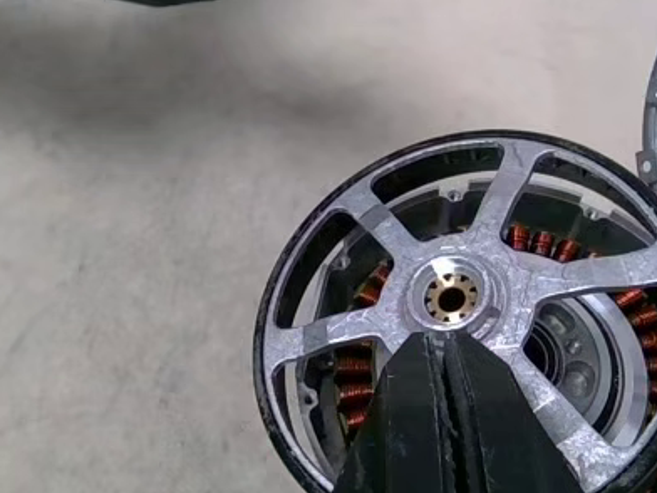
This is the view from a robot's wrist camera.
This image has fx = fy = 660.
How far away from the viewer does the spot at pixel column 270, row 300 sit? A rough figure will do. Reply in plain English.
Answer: The spot at pixel column 270, row 300 lies at roughly 12 centimetres from the camera.
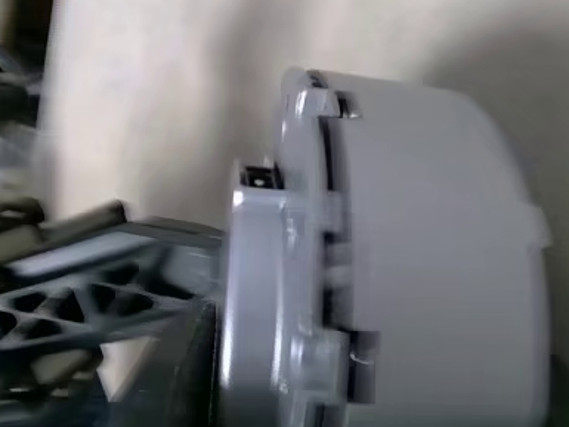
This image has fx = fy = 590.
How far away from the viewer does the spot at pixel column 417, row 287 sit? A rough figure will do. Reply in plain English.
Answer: The spot at pixel column 417, row 287 lies at roughly 6 centimetres from the camera.
